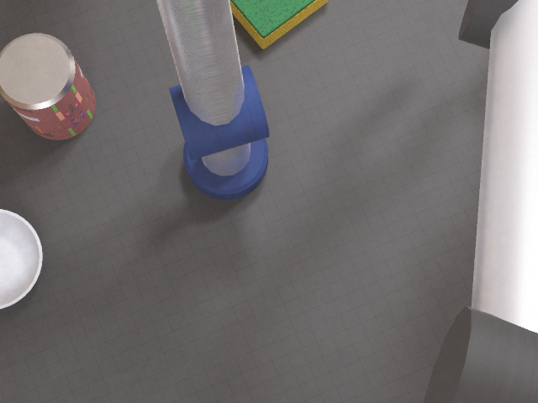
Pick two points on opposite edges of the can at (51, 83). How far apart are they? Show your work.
Actual size ~ 7.0 cm
Opposite edges: (12, 106), (79, 68)
Size in the image = sqrt((79 - 12)**2 + (106 - 68)**2) = 77 px
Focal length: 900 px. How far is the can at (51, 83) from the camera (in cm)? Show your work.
Depth = focal length * actual size / size in the image = 900 * 7.0 / 77 = 81.8 cm
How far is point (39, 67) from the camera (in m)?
0.82
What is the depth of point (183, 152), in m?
0.89
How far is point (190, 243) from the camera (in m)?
0.90
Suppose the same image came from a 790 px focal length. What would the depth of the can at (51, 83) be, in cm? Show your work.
Depth = focal length * actual size / size in the image = 790 * 7.0 / 77 = 71.8 cm
